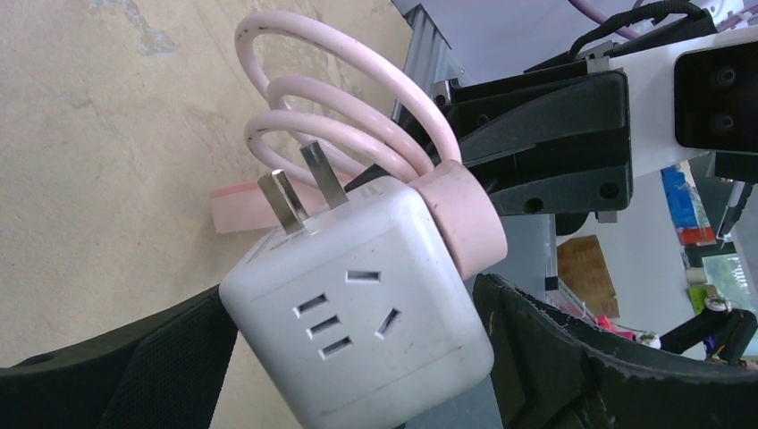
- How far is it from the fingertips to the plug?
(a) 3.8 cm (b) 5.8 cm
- (b)
